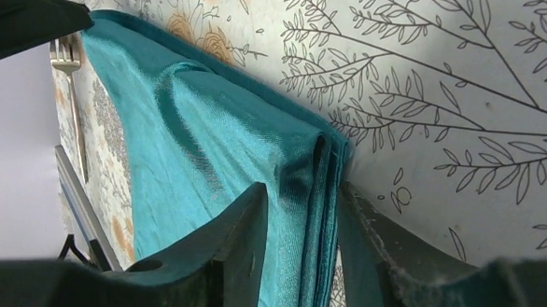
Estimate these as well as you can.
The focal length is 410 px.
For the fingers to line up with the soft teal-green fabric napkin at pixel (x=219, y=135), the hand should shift 3.8 cm to the left.
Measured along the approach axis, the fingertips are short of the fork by 25.3 cm.
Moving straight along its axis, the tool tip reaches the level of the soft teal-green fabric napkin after 4.0 cm.
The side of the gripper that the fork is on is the left.
